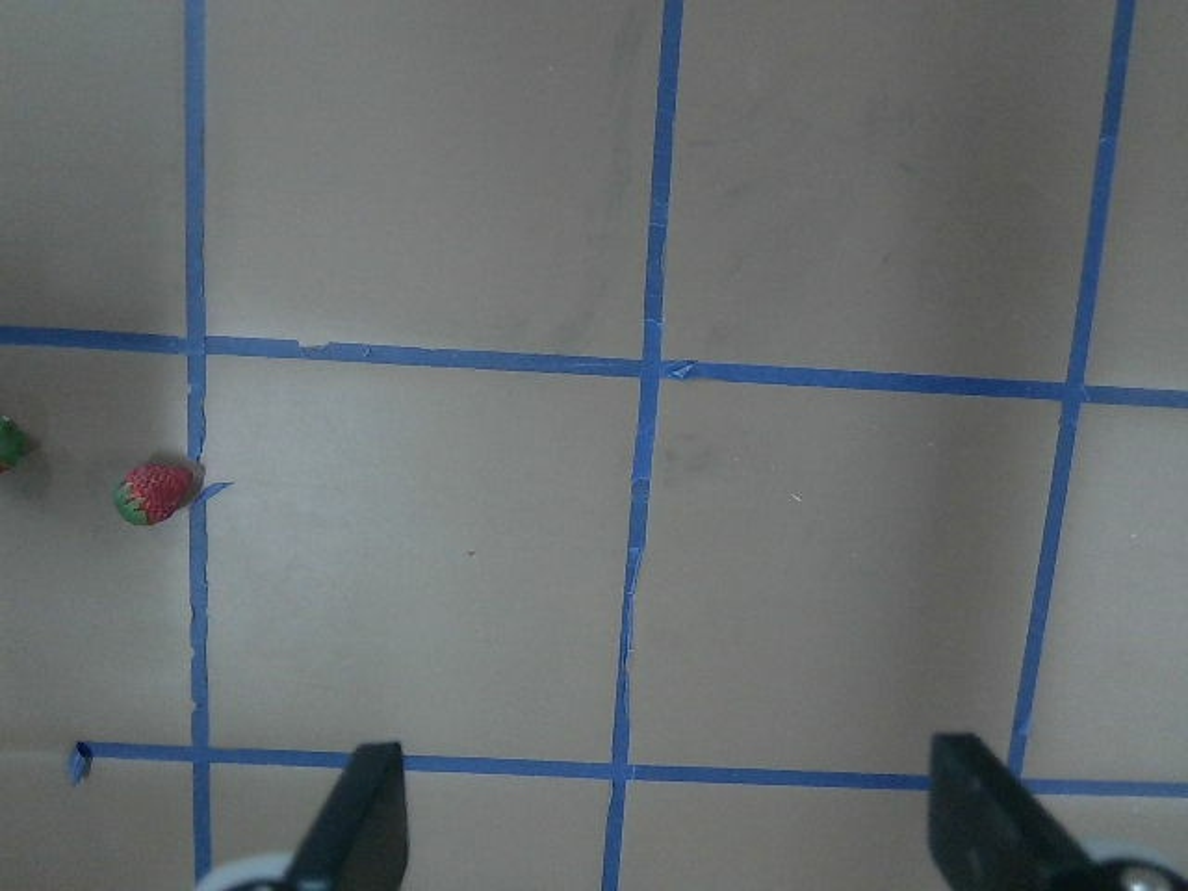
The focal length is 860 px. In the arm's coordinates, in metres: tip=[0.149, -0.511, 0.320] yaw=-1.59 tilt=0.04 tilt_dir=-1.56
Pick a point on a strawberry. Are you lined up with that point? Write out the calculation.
Strawberry: at (154, 490)
Going straight down, the gripper lands at: (604, 493)
Gap right in the image: about -0.234 m
Gap up in the image: about 0.012 m
Image right, in the arm's axes = (cos(yaw), sin(yaw)) = (cos(-1.59), sin(-1.59)) = (-0.019, -1.000)
Image up, in the arm's axes = (-sin(yaw), cos(yaw)) = (1.000, -0.019)
Move = gap right * image right + gap up * image up = -0.234 * (-0.019, -1.000) + 0.012 * (1.000, -0.019) = (0.016, 0.234) m
Goal = tip + move = (0.149, -0.511) + (0.016, 0.234) = (0.165, -0.277) m
Length of the move = sqrt(0.016^2 + 0.234^2) = 0.235 m
Lined up (within 0.02 m)? 0.235 >= 0.02, so no
